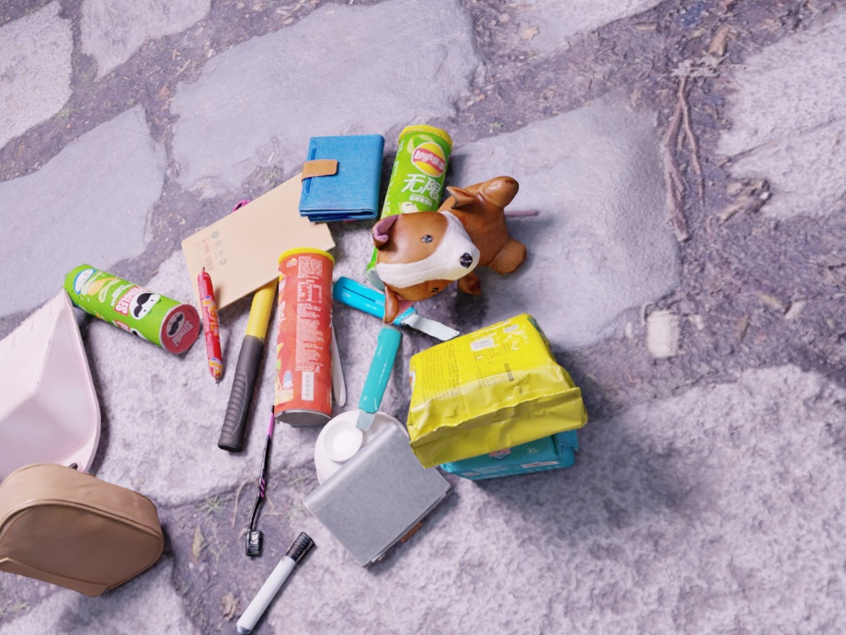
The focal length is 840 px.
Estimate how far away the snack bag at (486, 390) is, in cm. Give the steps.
Endpoints: (408, 435), (579, 387)
Real size ≈ 17.7 cm
Size in the image = √((579 - 408)² + (435 - 387)²) = 178 px
Distance = focal length × real size / size in the image = 840 × 17.7 / 178 = 83.5 cm
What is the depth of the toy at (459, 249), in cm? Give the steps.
Endpoints: (372, 237), (518, 189)
Real size ≈ 17.4 cm
Size in the image = √((518 - 372)² + (237 - 189)²) = 154 px
Distance = focal length × real size / size in the image = 840 × 17.4 / 154 = 94.9 cm
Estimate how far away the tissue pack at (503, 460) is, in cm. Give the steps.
Endpoints: (445, 472), (578, 439)
Real size ≈ 13.8 cm
Size in the image = √((578 - 445)² + (472 - 439)²) = 137 px
Distance = focal length × real size / size in the image = 840 × 13.8 / 137 = 84.6 cm
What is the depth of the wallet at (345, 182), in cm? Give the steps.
Endpoints: (341, 136), (341, 220)
Real size ≈ 11.2 cm
Size in the image = 220 - 136 = 84 px
Distance = focal length × real size / size in the image = 840 × 11.2 / 84 = 112.0 cm
